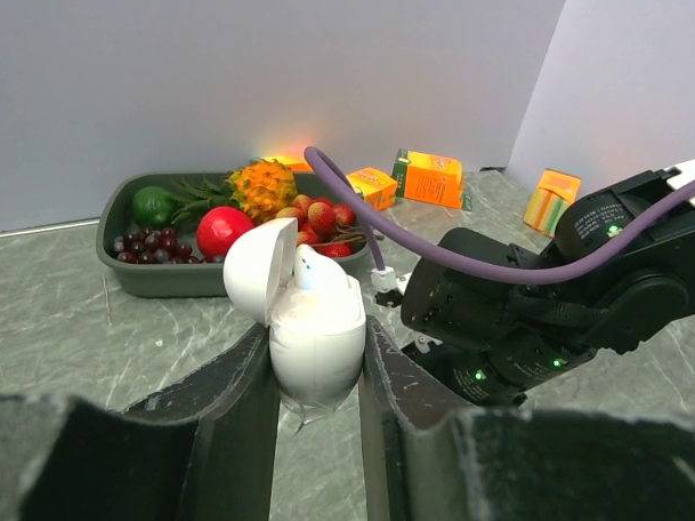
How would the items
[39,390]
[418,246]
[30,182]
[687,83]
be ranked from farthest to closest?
[687,83] > [30,182] > [39,390] > [418,246]

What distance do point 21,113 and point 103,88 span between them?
10.9 centimetres

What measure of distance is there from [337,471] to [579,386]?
30.8cm

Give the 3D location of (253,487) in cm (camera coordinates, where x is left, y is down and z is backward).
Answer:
(1.9, 4.7, -9.0)

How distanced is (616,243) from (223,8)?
0.614 m

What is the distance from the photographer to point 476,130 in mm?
966

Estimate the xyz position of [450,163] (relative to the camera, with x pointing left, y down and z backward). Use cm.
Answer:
(-19.3, -18.2, -84.8)

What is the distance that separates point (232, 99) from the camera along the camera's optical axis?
70.7 cm

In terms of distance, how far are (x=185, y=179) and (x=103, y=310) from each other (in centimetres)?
25.2

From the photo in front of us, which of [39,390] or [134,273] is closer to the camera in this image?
[39,390]

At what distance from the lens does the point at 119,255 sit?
21.50 inches

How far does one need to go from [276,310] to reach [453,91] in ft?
2.863

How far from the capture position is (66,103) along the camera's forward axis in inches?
23.90

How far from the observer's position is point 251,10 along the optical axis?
2.119 feet

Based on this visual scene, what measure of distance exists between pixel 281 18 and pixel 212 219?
330 mm

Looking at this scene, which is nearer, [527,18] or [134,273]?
[134,273]

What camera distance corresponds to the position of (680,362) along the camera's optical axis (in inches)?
22.59

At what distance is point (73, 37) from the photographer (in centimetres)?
56.8

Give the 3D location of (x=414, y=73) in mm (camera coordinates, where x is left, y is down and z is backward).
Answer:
(-123, -341, -822)

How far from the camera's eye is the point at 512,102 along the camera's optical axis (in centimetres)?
95.9

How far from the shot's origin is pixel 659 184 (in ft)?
0.830

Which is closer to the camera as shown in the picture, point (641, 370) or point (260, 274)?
point (260, 274)

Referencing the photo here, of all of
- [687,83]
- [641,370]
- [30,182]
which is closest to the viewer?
[641,370]
